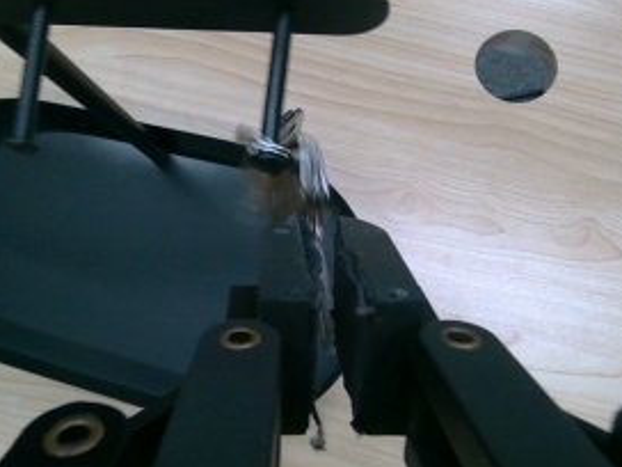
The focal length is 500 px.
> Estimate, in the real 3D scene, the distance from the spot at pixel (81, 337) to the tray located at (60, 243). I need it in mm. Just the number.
61
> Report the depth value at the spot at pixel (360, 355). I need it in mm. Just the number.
81
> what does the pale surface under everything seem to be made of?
it looks like light wood or a wood-look laminate.
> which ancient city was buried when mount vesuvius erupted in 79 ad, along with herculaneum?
pompeii was buried in that eruption.
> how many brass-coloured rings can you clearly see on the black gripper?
three rings
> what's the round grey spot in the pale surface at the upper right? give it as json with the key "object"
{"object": "hole"}
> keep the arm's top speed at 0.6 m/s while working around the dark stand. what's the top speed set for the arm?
0.6 m/s
